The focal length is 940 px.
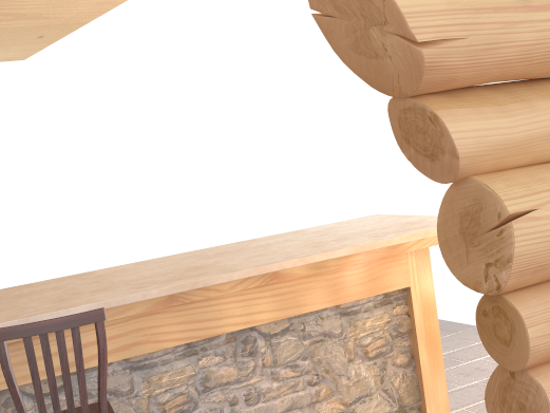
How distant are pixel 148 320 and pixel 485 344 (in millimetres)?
1667

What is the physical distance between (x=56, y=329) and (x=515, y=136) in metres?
1.85

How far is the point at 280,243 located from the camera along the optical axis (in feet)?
17.8

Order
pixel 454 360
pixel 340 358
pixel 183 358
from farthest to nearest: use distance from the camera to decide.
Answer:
pixel 454 360 > pixel 340 358 > pixel 183 358

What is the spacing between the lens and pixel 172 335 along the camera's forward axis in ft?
14.9

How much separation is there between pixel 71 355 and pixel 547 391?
2.13 m

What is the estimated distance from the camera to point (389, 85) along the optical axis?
3374 mm

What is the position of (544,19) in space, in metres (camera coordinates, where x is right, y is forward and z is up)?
(0.97, 3.33, 0.68)

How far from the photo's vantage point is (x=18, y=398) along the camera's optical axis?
358 centimetres

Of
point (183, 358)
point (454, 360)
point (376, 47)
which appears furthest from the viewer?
point (454, 360)

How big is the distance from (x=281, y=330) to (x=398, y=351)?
0.78 meters

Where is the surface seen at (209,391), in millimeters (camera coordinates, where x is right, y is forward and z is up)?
(-320, 4682, -916)

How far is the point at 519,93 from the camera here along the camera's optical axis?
3520mm

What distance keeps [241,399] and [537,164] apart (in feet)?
6.67

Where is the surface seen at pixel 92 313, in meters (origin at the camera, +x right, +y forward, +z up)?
(-0.68, 3.60, -0.40)

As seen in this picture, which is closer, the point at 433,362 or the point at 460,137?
the point at 460,137

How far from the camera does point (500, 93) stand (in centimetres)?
349

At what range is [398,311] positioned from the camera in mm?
5176

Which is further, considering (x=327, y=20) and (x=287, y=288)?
(x=287, y=288)

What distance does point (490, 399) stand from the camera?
371cm

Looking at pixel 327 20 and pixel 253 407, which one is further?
pixel 253 407

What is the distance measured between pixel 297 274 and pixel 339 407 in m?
0.80

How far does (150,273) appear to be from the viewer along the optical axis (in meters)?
4.95
